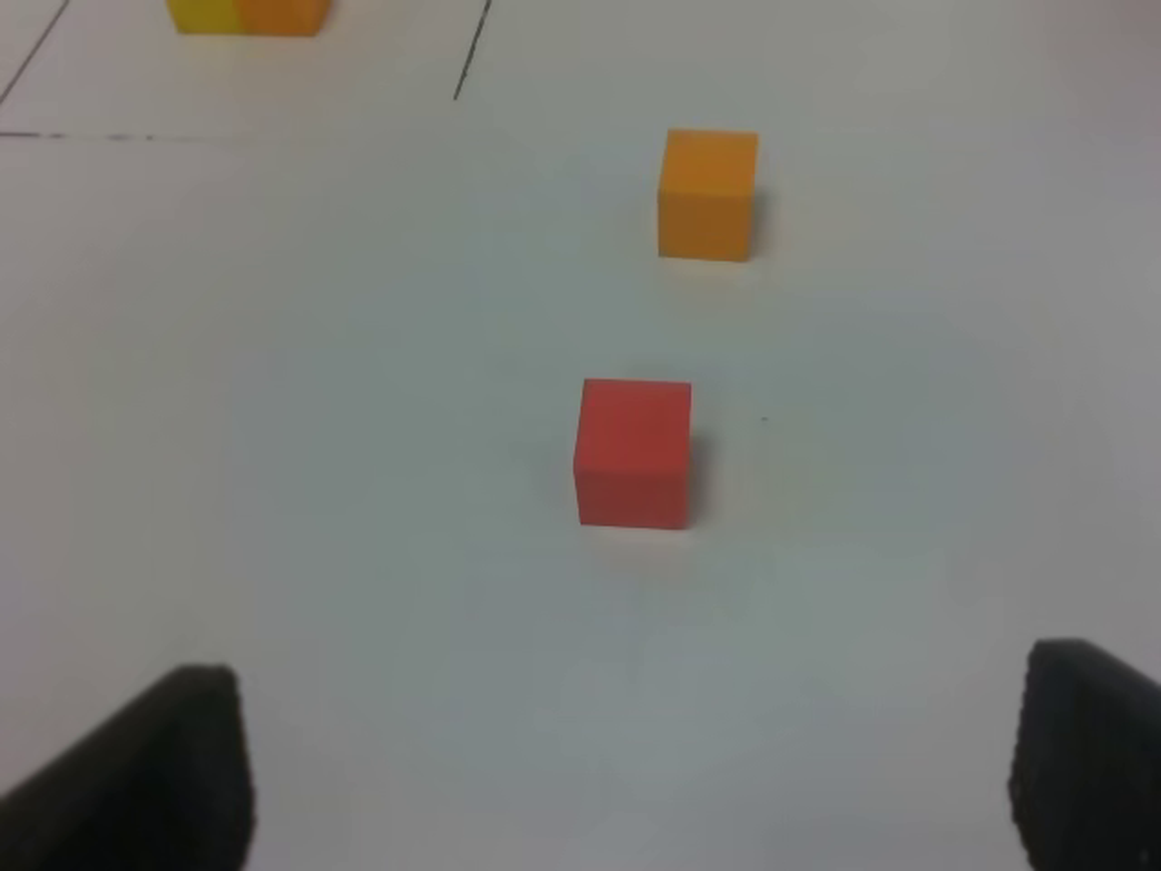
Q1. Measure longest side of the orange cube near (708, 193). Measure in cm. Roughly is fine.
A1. 6

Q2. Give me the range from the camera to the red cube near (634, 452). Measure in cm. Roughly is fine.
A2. 39

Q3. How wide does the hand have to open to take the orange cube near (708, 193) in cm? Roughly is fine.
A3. 4

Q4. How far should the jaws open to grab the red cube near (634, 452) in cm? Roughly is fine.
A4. 4

